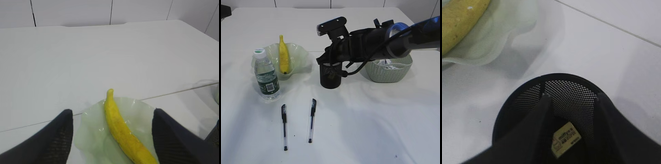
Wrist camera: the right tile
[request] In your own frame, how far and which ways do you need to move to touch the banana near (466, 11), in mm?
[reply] 133 millimetres to the left, 18 millimetres up, 167 millimetres forward.
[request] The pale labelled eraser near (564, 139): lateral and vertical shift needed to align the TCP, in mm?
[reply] 8 millimetres to the left, 91 millimetres down.
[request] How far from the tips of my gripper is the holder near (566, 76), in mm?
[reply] 36 millimetres.
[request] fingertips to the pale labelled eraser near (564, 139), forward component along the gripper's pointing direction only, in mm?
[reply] 56 millimetres.
